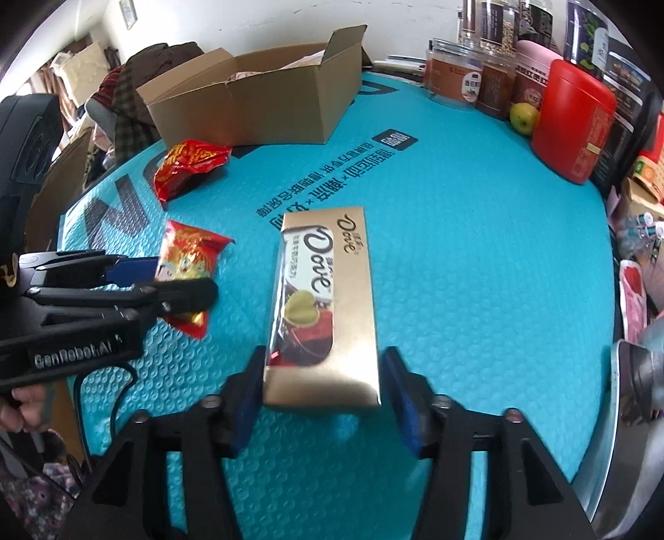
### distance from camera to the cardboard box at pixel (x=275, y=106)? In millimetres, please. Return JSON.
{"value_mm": 199}

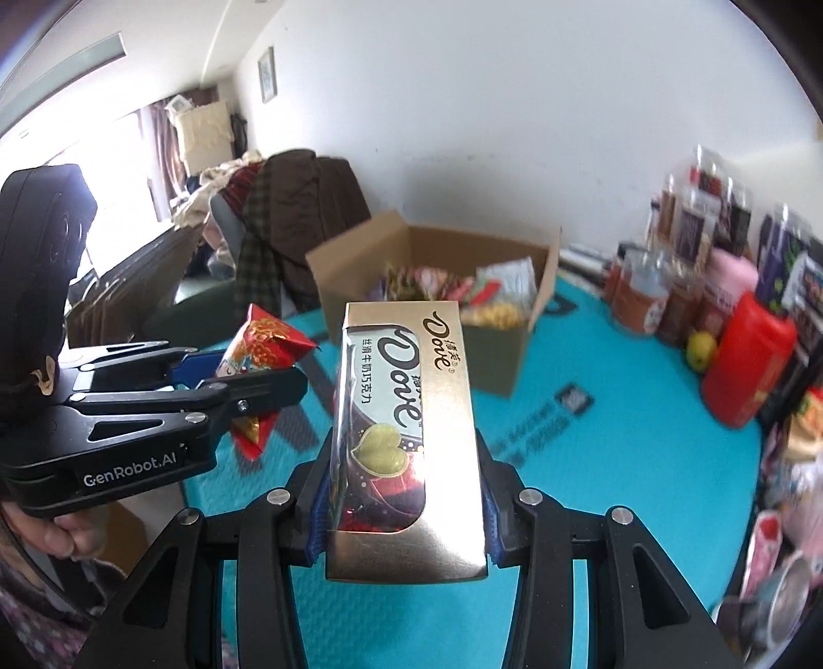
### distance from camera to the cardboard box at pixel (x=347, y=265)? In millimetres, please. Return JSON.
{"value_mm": 386}

